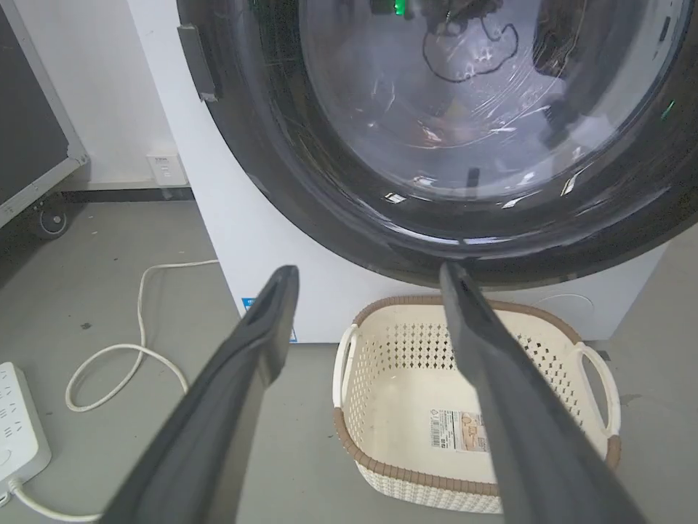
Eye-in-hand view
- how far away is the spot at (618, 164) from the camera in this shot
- 33 centimeters
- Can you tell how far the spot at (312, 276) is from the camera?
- 51 centimeters
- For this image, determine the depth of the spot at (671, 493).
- 42 centimeters
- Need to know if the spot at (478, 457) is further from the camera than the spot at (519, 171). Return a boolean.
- true
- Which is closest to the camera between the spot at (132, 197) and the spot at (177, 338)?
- the spot at (177, 338)
